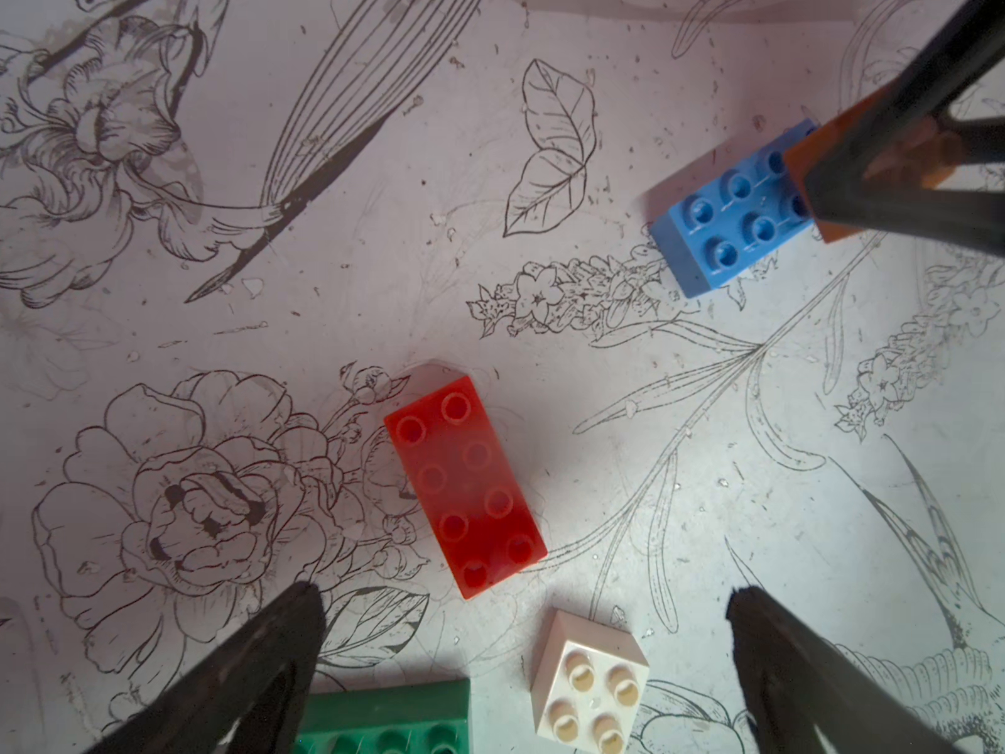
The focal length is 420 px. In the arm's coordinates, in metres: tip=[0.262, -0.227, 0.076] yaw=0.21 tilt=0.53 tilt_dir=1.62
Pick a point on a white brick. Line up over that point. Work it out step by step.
White brick: pixel (588, 650)
Spot straight below the gripper: (517, 541)
Gap right in the image ≈ 0.025 m
Gap up in the image ≈ -0.037 m
Image right, in the arm's axes = (cos(yaw), sin(yaw)) = (cos(0.21), sin(0.21)) = (0.978, 0.208)
Image up, in the arm's axes = (-sin(yaw), cos(yaw)) = (-0.208, 0.978)
Move = gap right * image right + gap up * image up = 0.025 * (0.978, 0.208) + (-0.037) * (-0.208, 0.978) = (0.032, -0.031) m
New position = tip + move = (0.262, -0.227) + (0.032, -0.031) = (0.294, -0.258) m
Length of the move = sqrt(0.032^2 + (-0.031)^2) = 0.045 m
Already lined up (within 0.02 m)? 0.045 >= 0.02, so no
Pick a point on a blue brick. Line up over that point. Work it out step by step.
Blue brick: pixel (744, 215)
Spot straight below the gripper: (517, 541)
Gap right in the image ≈ 0.080 m
Gap up in the image ≈ 0.105 m
Image right, in the arm's axes = (cos(yaw), sin(yaw)) = (cos(0.21), sin(0.21)) = (0.978, 0.208)
Image up, in the arm's axes = (-sin(yaw), cos(yaw)) = (-0.208, 0.978)
Move = gap right * image right + gap up * image up = 0.080 * (0.978, 0.208) + 0.105 * (-0.208, 0.978) = (0.056, 0.119) m
New position = tip + move = (0.262, -0.227) + (0.056, 0.119) = (0.318, -0.108) m
Length of the move = sqrt(0.056^2 + 0.119^2) = 0.132 m
Already lined up (within 0.02 m)? 0.132 >= 0.02, so no
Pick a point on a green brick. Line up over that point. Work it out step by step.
Green brick: pixel (408, 718)
Spot straight below the gripper: (517, 541)
Gap right in the image ≈ -0.037 m
Gap up in the image ≈ -0.057 m
Image right, in the arm's axes = (cos(yaw), sin(yaw)) = (cos(0.21), sin(0.21)) = (0.978, 0.208)
Image up, in the arm's axes = (-sin(yaw), cos(yaw)) = (-0.208, 0.978)
Move = gap right * image right + gap up * image up = -0.037 * (0.978, 0.208) + (-0.057) * (-0.208, 0.978) = (-0.024, -0.063) m
New position = tip + move = (0.262, -0.227) + (-0.024, -0.063) = (0.238, -0.290) m
Length of the move = sqrt((-0.024)^2 + (-0.063)^2) = 0.067 m
Already lined up (within 0.02 m)? 0.067 >= 0.02, so no
